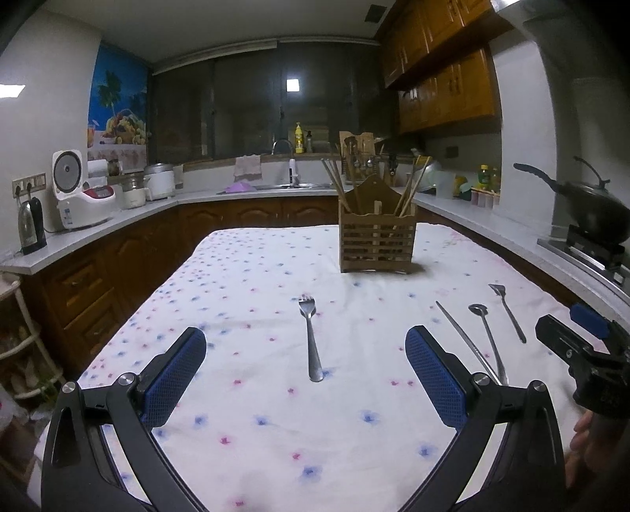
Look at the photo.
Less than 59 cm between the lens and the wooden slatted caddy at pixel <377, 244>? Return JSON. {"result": true}
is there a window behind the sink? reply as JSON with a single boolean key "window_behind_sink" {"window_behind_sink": true}
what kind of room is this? It's a kitchen with wooden cabinets and a light countertop running around the walls.
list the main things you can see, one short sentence I can see metal cutlery, a slatted wooden utensil holder, a floral tablecloth, a rice cooker, a sink, a black pan on a stove, cabinets and black gripper jaws with blue pads.
